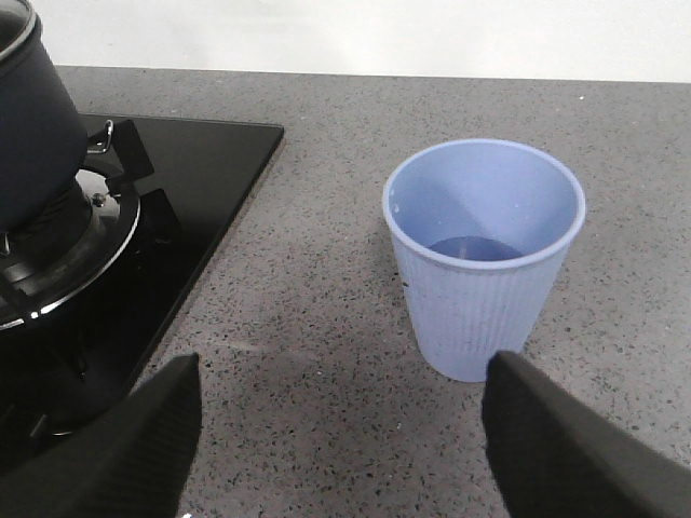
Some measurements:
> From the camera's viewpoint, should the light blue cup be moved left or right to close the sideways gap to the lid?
Left
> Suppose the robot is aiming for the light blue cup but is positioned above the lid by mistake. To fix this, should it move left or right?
Right
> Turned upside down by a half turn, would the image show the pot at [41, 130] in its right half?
Yes
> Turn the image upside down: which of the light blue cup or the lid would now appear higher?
The light blue cup
